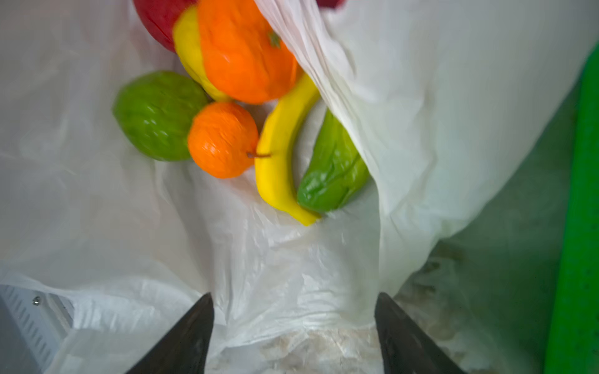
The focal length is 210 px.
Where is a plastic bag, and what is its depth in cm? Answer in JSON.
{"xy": [259, 259], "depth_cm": 18.4}
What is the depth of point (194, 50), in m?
0.15
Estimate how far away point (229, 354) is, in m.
0.19
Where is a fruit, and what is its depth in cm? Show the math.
Position in the image: (223, 140)
Opposite edges: (189, 133), (256, 145)
Size in the image = sqrt((256 - 189)^2 + (145 - 133)^2) = 68 px
Actual size ≈ 5.0 cm
Distance = focal length * actual size / size in the image = 210 * 5.0 / 68 = 15.4 cm
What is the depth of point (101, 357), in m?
0.17
